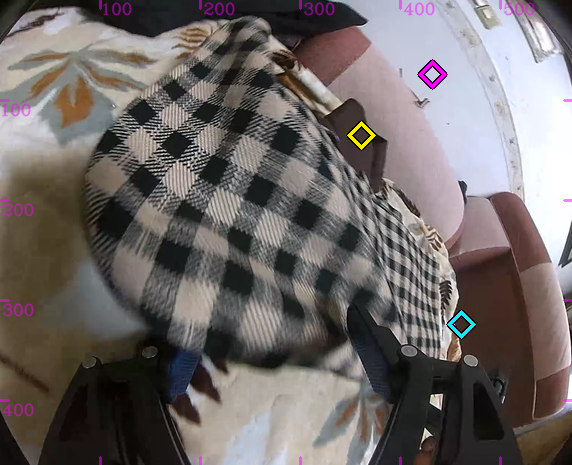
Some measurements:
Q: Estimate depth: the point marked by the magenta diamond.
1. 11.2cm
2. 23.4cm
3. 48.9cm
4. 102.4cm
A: 3
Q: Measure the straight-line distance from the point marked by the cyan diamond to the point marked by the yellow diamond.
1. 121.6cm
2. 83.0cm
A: 2
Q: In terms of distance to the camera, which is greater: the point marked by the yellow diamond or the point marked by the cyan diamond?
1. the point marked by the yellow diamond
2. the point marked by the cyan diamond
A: 2
